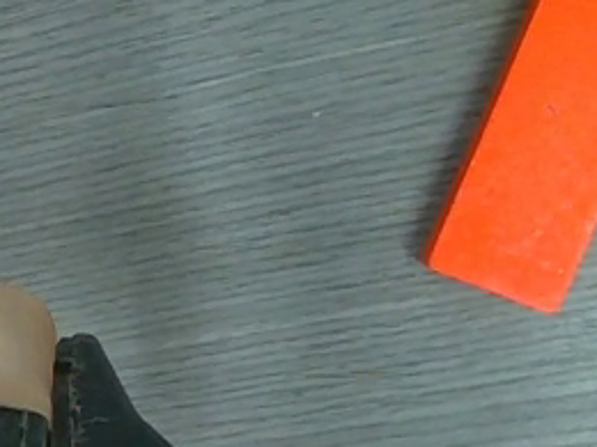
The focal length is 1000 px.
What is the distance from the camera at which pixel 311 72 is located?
0.696 ft

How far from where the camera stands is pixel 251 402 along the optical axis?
0.215 meters

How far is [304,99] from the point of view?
212 mm

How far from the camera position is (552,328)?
0.700 ft

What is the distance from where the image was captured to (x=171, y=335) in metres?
0.215

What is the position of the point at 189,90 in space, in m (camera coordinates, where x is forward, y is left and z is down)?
(0.213, 0.024, -0.028)

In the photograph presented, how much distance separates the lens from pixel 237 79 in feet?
0.697

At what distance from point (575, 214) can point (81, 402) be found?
4.70 inches

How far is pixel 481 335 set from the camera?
0.701ft

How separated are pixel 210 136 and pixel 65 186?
0.034 meters

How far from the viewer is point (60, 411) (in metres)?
0.106

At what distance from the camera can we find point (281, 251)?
21.4cm

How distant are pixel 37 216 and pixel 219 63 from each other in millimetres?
52

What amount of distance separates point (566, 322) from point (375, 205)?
0.143ft

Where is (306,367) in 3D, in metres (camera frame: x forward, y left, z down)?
(0.215, -0.001, 0.031)

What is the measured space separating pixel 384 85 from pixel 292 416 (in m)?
0.071

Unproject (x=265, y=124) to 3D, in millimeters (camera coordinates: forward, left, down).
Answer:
(213, 8, -21)
